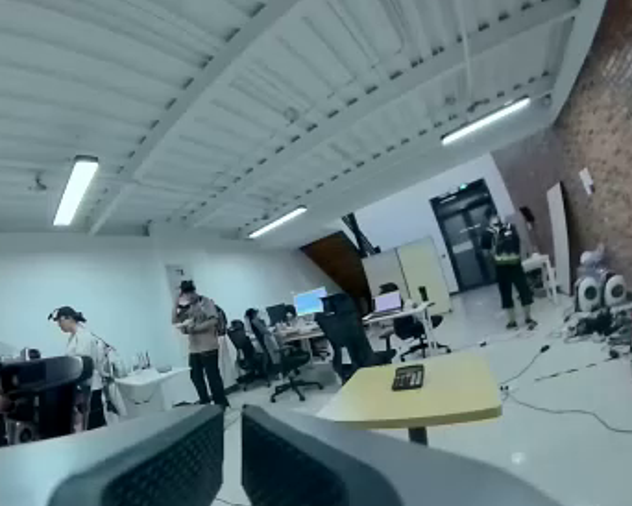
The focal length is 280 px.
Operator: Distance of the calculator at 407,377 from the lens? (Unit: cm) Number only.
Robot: 117
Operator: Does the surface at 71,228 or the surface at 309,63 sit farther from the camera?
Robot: surface at 71,228
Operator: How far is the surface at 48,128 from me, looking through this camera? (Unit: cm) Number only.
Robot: 147
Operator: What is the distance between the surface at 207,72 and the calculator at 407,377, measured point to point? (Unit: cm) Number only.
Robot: 220
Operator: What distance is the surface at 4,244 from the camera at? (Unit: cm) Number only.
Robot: 195
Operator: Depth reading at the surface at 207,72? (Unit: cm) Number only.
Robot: 171
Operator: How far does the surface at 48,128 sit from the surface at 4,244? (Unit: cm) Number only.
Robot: 184
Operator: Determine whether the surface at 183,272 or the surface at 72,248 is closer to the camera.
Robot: surface at 72,248
